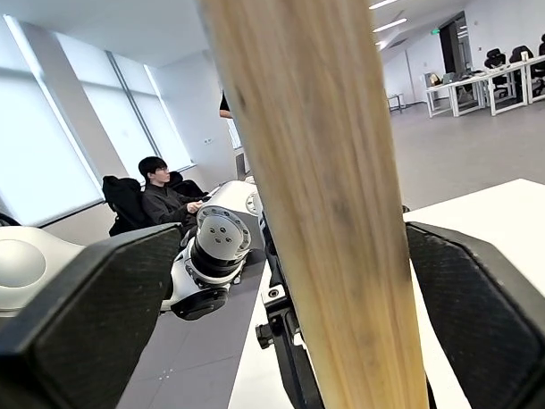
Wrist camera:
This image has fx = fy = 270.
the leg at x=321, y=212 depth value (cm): 7.7
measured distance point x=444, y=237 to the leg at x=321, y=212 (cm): 3.6
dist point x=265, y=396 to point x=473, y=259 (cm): 39.2
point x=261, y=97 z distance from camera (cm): 6.8
